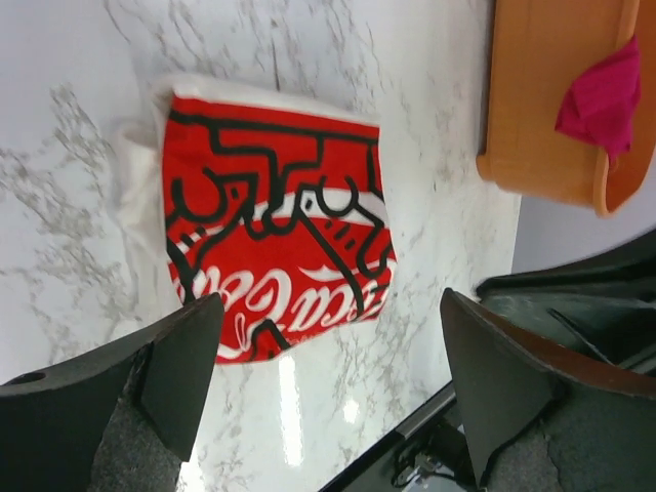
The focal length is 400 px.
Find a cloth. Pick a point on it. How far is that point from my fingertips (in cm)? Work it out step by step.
Where the fingertips would meet: pixel (329, 298), depth ≈ 14.9 cm
Cloth: pixel (256, 207), depth ≈ 29.3 cm
Forward = object depth - fingertip depth = 29.3 - 14.9 = 14.4 cm
Right of the fingertips ≈ -5.4 cm
Down from the fingertips ≈ -4.8 cm
Distance = sqrt(forward^2 + right^2 + down^2) = sqrt(14.4^2 + (-5.4)^2 + (-4.8)^2) = 16.1 cm
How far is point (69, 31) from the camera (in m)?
0.228
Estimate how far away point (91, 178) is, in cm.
25.4
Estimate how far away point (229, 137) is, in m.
0.272
